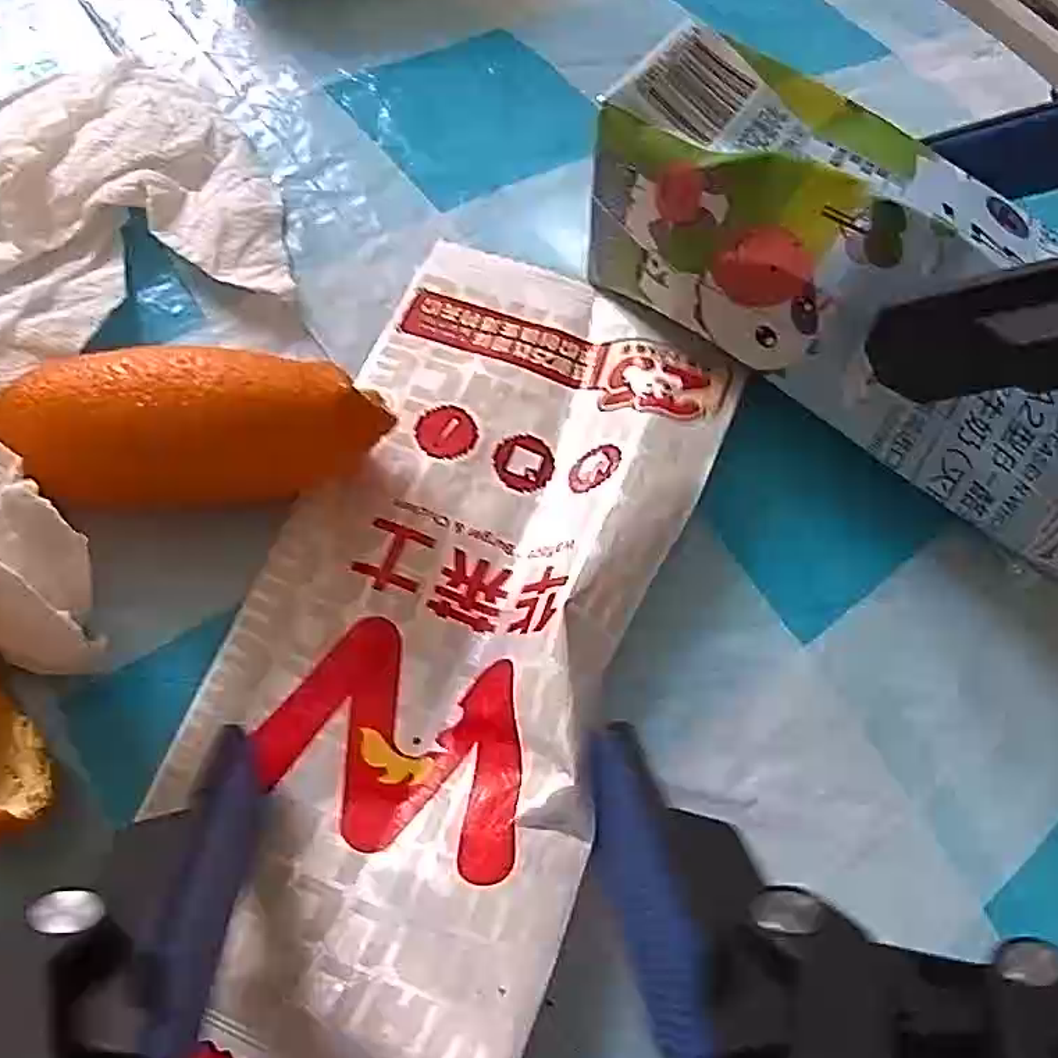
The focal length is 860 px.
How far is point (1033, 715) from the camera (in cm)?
12.5
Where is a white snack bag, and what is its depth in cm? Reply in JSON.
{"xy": [412, 661], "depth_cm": 13.2}
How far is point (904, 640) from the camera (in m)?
0.132
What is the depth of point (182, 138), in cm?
17.4
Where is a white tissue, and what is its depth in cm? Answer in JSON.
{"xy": [72, 152], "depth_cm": 17.0}
